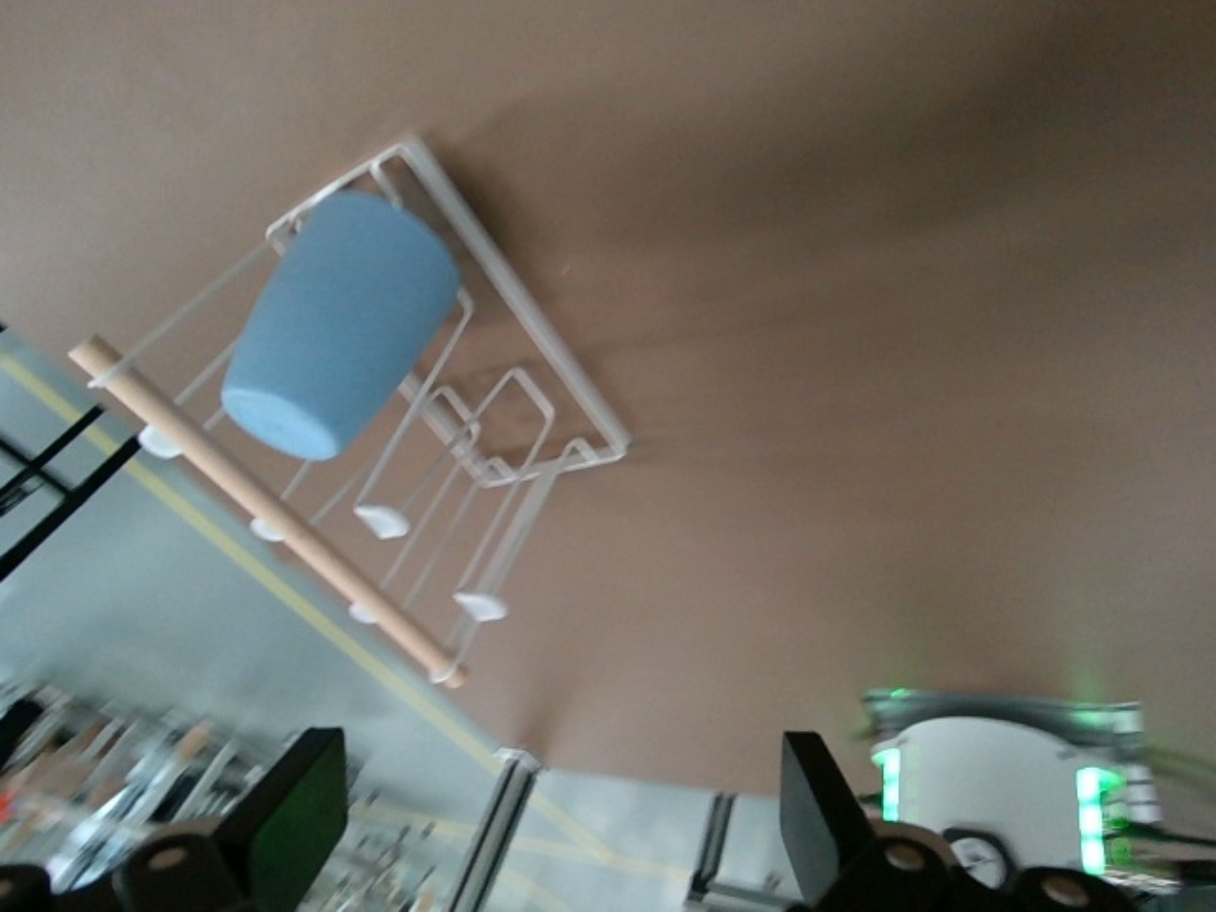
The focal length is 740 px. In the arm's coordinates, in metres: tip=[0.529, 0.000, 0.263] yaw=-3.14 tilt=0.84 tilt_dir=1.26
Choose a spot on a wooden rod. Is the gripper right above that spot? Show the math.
Wooden rod: at (266, 513)
Spot straight below the gripper: (781, 170)
Offset right in the image ≈ -0.194 m
Offset up in the image ≈ -0.114 m
Image right, in the arm's axes = (cos(yaw), sin(yaw)) = (cos(-3.14), sin(-3.14)) = (-1.000, -0.002)
Image up, in the arm's axes = (-sin(yaw), cos(yaw)) = (0.002, -1.000)
Move = offset right × image right + offset up × image up = -0.194 × (-1.000, -0.002) + (-0.114) × (0.002, -1.000) = (0.194, 0.114) m
Target = tip + move = (0.529, 0.000) + (0.194, 0.114) = (0.723, 0.114) m
Distance to move = √(0.194² + 0.114²) = 0.225 m
Lined up (within 0.02 m)? 0.225 ≥ 0.02, so no
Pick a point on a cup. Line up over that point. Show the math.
Cup: at (342, 323)
Spot straight below the gripper: (781, 170)
Offset right in the image ≈ -0.159 m
Offset up in the image ≈ -0.033 m
Image right, in the arm's axes = (cos(yaw), sin(yaw)) = (cos(-3.14), sin(-3.14)) = (-1.000, -0.002)
Image up, in the arm's axes = (-sin(yaw), cos(yaw)) = (0.002, -1.000)
Move = offset right × image right + offset up × image up = -0.159 × (-1.000, -0.002) + (-0.033) × (0.002, -1.000) = (0.159, 0.033) m
Target = tip + move = (0.529, 0.000) + (0.159, 0.033) = (0.688, 0.033) m
Distance to move = √(0.159² + 0.033²) = 0.162 m
Lined up to begin with (within 0.02 m)? 0.162 ≥ 0.02, so no
